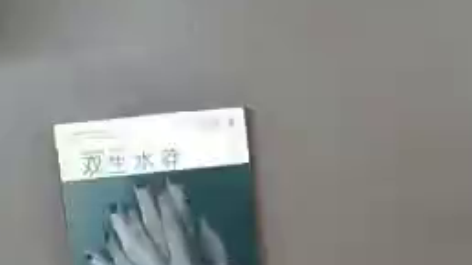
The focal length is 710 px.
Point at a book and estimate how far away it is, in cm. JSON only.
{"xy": [158, 187], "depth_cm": 62.1}
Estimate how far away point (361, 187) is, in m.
0.640
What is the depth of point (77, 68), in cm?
63.3
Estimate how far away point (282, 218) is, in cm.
64.6
